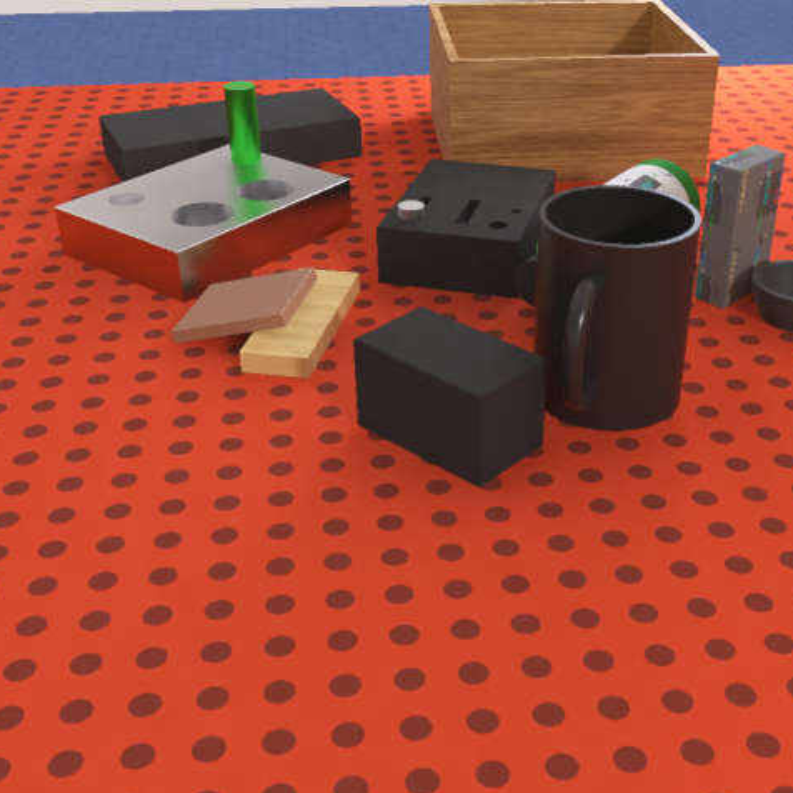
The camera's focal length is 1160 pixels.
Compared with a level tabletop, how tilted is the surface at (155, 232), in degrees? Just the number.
1
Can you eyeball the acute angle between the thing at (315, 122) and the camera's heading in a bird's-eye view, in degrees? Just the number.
68
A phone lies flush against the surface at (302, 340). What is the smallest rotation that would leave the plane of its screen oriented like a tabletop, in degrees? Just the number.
0
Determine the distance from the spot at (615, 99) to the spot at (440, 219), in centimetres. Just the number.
21.7
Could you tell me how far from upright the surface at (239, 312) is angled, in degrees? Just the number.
76
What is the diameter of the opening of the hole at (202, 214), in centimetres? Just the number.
4.1
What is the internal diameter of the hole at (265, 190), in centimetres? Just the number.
3.9
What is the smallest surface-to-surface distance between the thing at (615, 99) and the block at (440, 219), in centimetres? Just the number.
4.9
